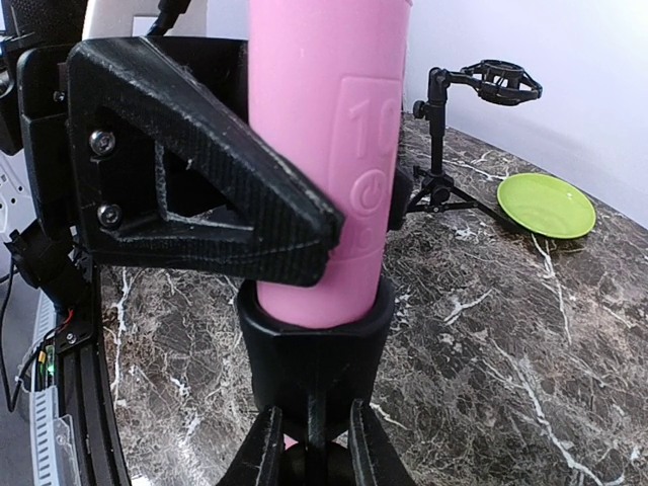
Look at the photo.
Now find how far the spot at x=114, y=169 is from the spot at x=520, y=185.
(A) 27.3 centimetres (B) 52.0 centimetres
B
Does the gap between the lens and the spot at x=114, y=169 exceed 10 centimetres?
(A) Yes (B) No
B
Which is the more faraway one, the spot at x=520, y=185 or the spot at x=438, y=90?
(A) the spot at x=520, y=185 (B) the spot at x=438, y=90
A
Of the two, the spot at x=586, y=177 and the spot at x=97, y=351, which one is farther back?
(A) the spot at x=97, y=351 (B) the spot at x=586, y=177
B
How far back from the lens is the spot at x=531, y=419?
(A) 23.0 centimetres (B) 85.1 centimetres (C) 44.2 centimetres (D) 163.9 centimetres
A
The spot at x=566, y=367 — depth?
(A) 43.4 centimetres (B) 74.1 centimetres (C) 126.4 centimetres (D) 25.4 centimetres
D
How far are the spot at x=531, y=419 and the spot at x=438, y=90 from each other?
(A) 33.2 centimetres (B) 4.6 centimetres (C) 17.2 centimetres (D) 8.9 centimetres
A
